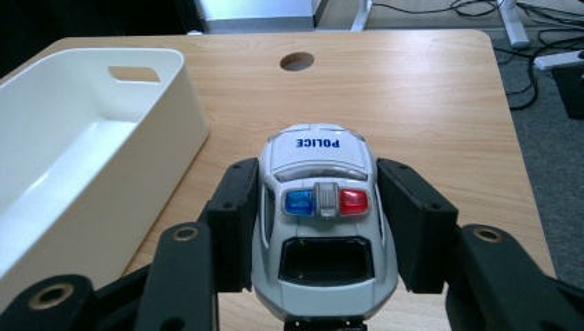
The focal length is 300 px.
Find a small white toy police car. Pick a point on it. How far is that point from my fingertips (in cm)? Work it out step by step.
Where the fingertips would meet: pixel (315, 182), depth ≈ 11.2 cm
Small white toy police car: pixel (325, 265), depth ≈ 7.8 cm
Forward = object depth - fingertip depth = 7.8 - 11.2 = -3.4 cm
Right of the fingertips ≈ 0.0 cm
Down from the fingertips ≈ 2.0 cm
Straight-line distance = sqrt(forward^2 + right^2 + down^2) = sqrt((-3.4)^2 + 0.0^2 + 2.0^2) = 3.9 cm
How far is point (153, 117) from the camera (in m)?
0.24
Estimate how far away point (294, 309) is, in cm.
7.2
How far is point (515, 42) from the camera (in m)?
1.39
